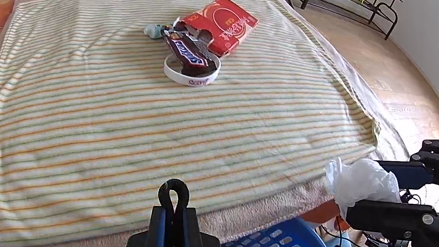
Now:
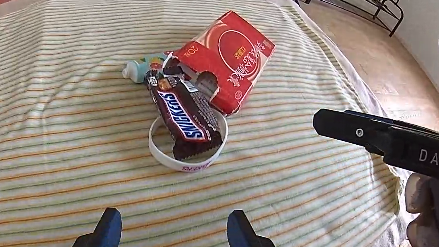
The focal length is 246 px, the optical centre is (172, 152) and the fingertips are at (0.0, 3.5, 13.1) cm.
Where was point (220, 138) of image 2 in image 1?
[214, 66]
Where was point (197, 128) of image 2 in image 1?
[198, 58]
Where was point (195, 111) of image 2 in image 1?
[196, 51]
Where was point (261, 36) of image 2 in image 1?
[246, 13]
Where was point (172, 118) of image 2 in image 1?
[181, 53]
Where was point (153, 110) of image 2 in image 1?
[167, 53]
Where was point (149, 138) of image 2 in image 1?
[164, 65]
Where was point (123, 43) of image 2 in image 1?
[142, 16]
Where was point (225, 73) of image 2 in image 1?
[218, 31]
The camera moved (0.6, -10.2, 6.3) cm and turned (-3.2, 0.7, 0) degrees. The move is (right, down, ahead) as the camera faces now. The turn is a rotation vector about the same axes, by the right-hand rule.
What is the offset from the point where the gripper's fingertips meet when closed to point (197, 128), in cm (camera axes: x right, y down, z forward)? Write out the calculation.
Same point in image 1: (198, 58)
Lens distortion: too large to triangulate
Estimated depth ≈ 19.5 cm
Right of the camera = (x − centre x) × depth ÷ focal length = (197 − 172) × 19.5 ÷ 246 = 2.0 cm
Down from the camera = (y − centre y) × depth ÷ focal length = (128 − 152) × 19.5 ÷ 246 = -1.9 cm
Offset = (right, down, depth) − fingertips = (2.0, -1.9, 19.5) − (0.0, 3.5, 13.1) = (2.0, -5.4, 6.4) cm
Would closing now pinch that exact spot? no
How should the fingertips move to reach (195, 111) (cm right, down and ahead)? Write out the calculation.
Same point in image 1: (196, 51)
Lens distortion: too large to triangulate
Estimated depth ≈ 20.5 cm
Right of the camera = (x − centre x) × depth ÷ focal length = (195 − 172) × 20.5 ÷ 246 = 1.9 cm
Down from the camera = (y − centre y) × depth ÷ focal length = (111 − 152) × 20.5 ÷ 246 = -3.4 cm
Offset = (right, down, depth) − fingertips = (1.9, -3.4, 20.5) − (0.0, 3.5, 13.1) = (1.9, -6.9, 7.4) cm
Would closing now pinch that exact spot? no
